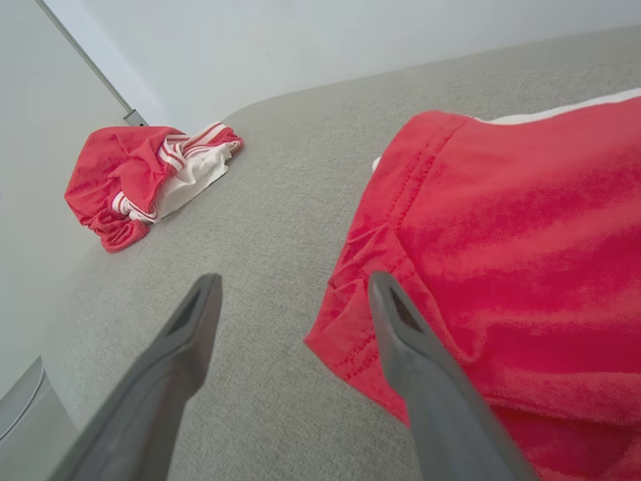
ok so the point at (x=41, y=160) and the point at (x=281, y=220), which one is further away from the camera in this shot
the point at (x=41, y=160)
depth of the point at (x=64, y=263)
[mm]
1034mm
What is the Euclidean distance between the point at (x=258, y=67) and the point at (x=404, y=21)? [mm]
347mm
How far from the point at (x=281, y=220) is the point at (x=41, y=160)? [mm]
997mm
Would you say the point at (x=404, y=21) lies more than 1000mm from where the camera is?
no
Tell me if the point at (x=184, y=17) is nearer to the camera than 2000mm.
yes
